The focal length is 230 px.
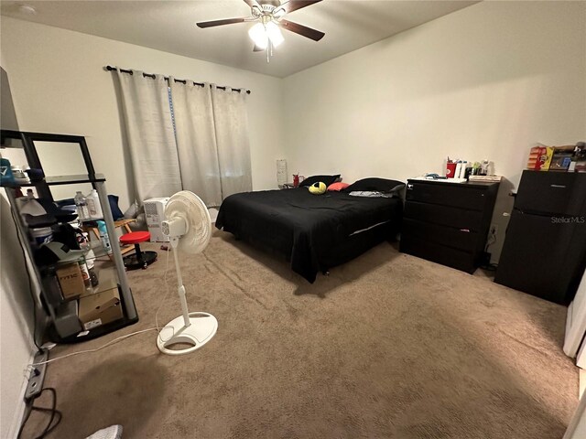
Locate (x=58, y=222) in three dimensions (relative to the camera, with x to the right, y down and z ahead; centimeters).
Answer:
(-165, 2, 165)

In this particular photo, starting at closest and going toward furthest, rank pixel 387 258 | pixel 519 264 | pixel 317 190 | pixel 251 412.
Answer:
pixel 251 412 → pixel 519 264 → pixel 387 258 → pixel 317 190

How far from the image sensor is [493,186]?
223 centimetres

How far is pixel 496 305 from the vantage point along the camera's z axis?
188cm

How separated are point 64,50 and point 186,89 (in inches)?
51.0

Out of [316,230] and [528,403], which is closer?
[528,403]

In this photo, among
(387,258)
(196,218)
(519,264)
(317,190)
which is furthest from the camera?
(317,190)

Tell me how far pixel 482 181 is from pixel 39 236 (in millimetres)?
3604

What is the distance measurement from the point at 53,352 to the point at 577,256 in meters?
3.72

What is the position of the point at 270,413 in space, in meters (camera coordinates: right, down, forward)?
(-0.11, 0.94, 1.14)

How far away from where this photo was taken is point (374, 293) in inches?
80.9

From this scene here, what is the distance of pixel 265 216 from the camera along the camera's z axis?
2451 mm

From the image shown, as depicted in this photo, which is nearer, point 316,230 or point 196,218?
point 196,218

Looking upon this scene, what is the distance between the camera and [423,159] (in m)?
2.93

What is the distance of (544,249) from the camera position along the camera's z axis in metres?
1.88

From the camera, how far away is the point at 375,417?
3.66 ft

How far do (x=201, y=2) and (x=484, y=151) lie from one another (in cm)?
314

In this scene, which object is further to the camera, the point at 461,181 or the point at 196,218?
the point at 461,181

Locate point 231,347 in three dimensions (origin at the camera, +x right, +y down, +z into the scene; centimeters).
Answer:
(-40, 83, 152)

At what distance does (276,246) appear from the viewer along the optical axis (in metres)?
2.36

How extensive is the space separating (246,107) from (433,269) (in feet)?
12.4

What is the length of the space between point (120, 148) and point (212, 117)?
1372 mm

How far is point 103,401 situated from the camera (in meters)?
1.21
